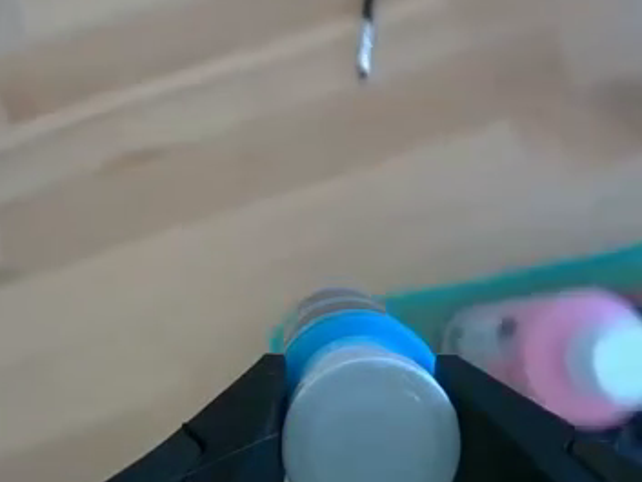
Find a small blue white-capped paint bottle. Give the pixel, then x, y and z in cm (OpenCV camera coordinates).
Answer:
[357,408], at (0.5, 2.5, 8.7)

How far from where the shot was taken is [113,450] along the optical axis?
33.5cm

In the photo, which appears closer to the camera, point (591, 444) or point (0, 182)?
point (591, 444)

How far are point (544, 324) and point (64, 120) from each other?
11.78 inches

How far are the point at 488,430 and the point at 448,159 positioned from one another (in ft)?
1.026

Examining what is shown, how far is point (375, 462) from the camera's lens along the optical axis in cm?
8.7

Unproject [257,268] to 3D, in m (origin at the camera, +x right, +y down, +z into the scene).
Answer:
(-0.039, 0.017, 0.356)

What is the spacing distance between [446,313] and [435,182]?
82mm

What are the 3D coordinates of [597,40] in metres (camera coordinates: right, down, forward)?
(0.179, -0.129, 0.393)

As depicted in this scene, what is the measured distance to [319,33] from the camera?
0.381 metres

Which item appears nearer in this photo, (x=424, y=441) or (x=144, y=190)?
(x=424, y=441)

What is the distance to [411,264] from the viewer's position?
14.30 inches

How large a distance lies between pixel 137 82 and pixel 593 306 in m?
0.290

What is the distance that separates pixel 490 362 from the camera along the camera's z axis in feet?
0.844

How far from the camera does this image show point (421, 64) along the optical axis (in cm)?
38.3

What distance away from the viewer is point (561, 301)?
0.742 feet

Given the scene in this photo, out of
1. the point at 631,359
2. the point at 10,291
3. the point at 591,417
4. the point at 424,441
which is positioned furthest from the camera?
the point at 10,291

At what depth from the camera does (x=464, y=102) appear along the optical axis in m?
0.381
